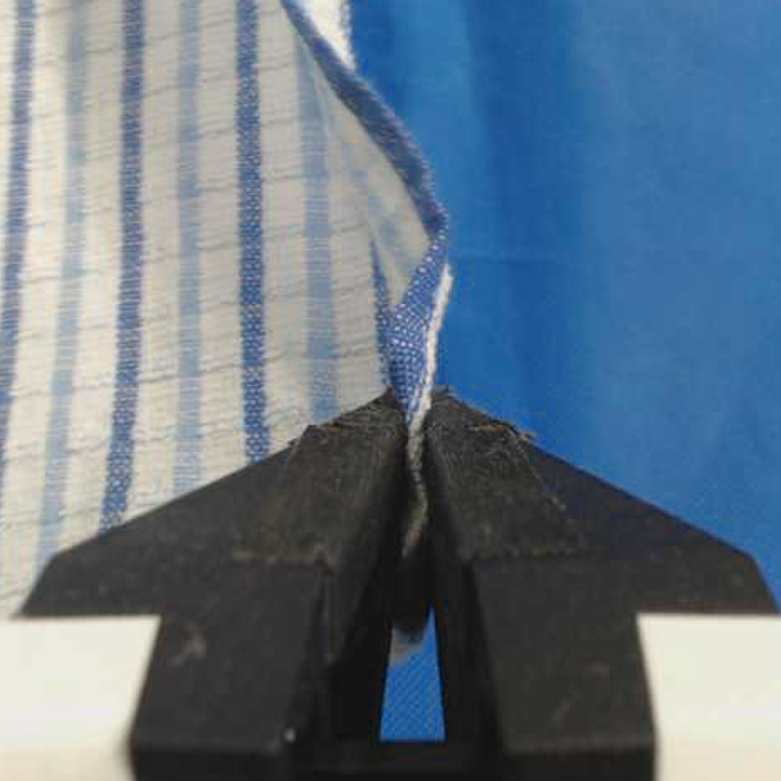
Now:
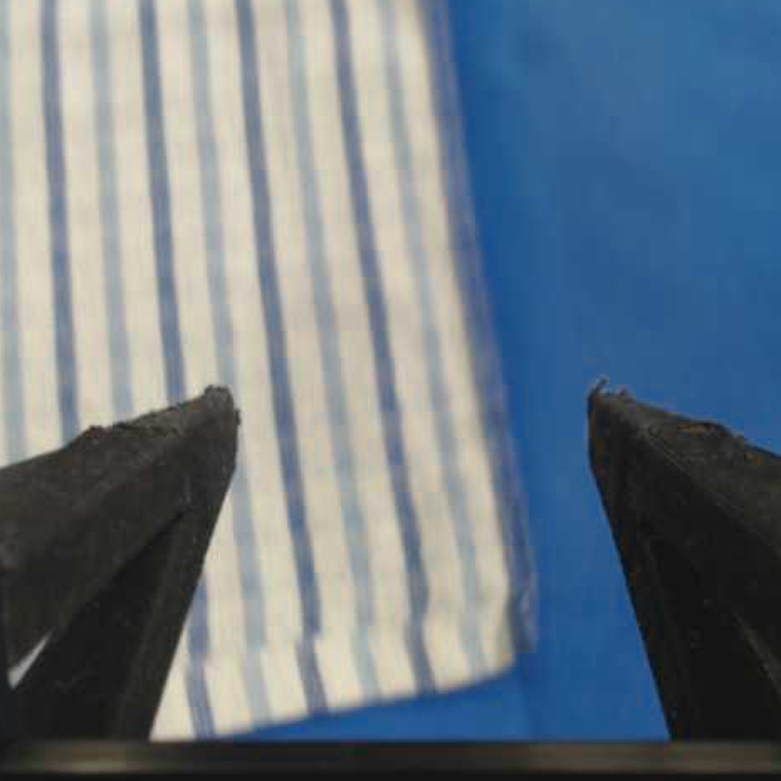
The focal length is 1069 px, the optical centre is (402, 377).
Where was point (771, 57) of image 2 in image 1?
out of view
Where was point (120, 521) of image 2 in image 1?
on the gripper
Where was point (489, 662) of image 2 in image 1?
hidden
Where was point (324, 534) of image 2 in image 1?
hidden
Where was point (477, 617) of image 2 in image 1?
hidden
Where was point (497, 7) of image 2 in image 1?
out of view
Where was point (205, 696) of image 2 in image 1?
hidden
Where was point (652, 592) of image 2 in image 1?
on the gripper
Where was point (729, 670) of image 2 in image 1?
on the gripper
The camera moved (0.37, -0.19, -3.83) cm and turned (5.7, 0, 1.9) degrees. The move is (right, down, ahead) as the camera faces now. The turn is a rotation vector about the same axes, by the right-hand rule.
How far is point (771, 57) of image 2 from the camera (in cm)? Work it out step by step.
Match in image 1: out of view, so can't triangulate
Estimated depth ≈ 30.0 cm
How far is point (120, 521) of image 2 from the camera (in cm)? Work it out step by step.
Match in image 1: it moves with the camera, so can't triangulate
Estimated depth ≈ 11.8 cm
